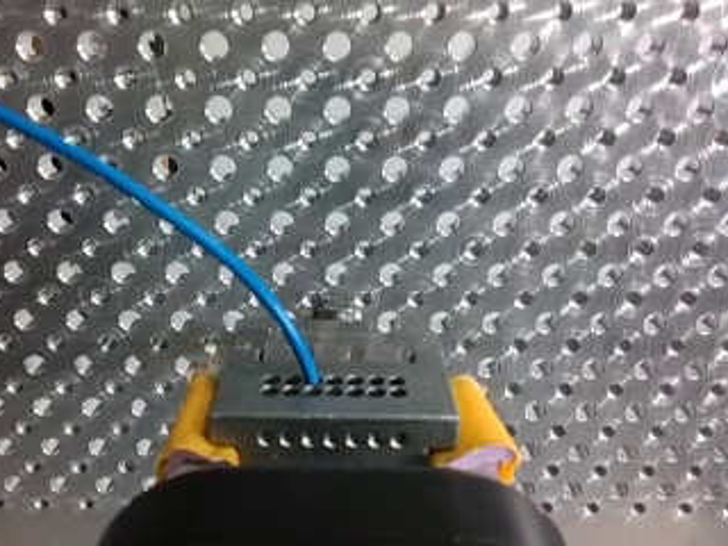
> depth from camera for the table located at (578, 171)
A rough figure will do. Reply in plain English.
I'd say 0.24 metres.
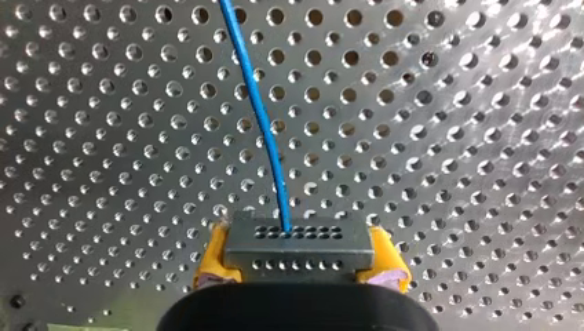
> depth from camera for pixel (262, 97)
A rough figure will do. Reply in plain English.
I'd say 0.24 metres.
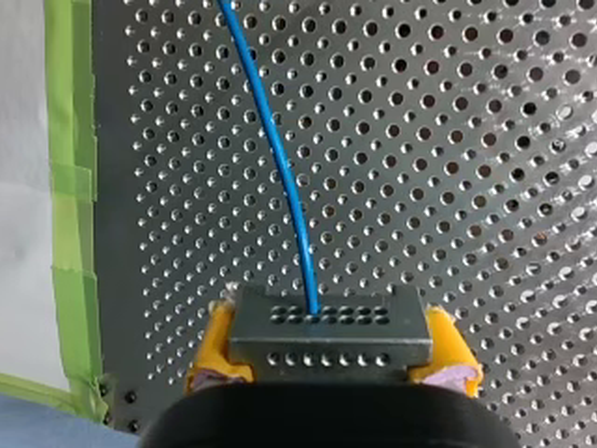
> depth from camera for the connector located at (331, 338)
A rough figure will do. Reply in plain English.
I'd say 0.11 metres.
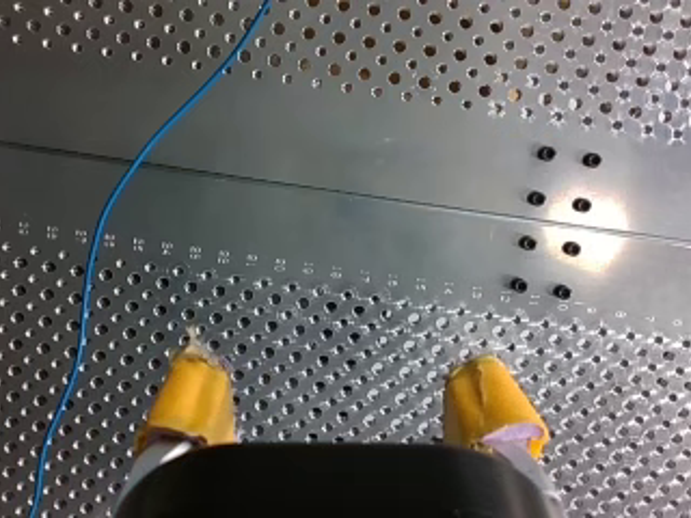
> depth from camera for pixel (134, 232)
A rough figure will do. Reply in plain English.
I'd say 0.45 metres.
